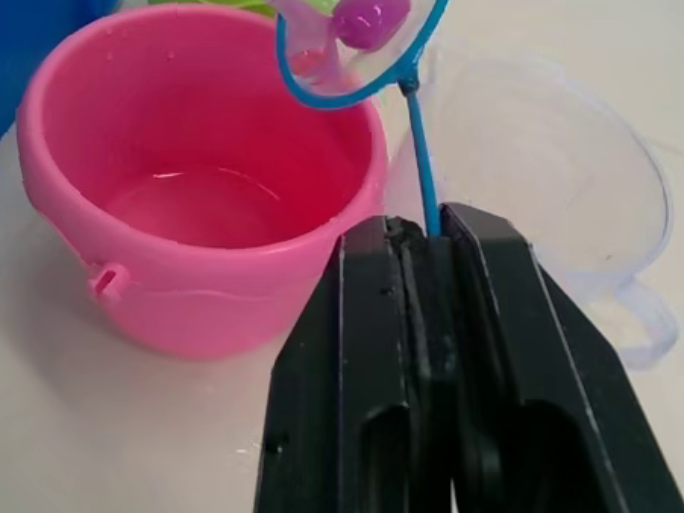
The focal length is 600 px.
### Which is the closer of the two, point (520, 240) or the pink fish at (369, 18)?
Point (520, 240).

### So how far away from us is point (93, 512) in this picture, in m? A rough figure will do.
0.21 m.

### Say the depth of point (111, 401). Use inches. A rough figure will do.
9 in.

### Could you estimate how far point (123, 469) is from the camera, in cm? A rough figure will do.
22 cm.

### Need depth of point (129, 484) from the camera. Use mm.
213 mm.

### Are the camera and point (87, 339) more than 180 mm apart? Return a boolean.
True

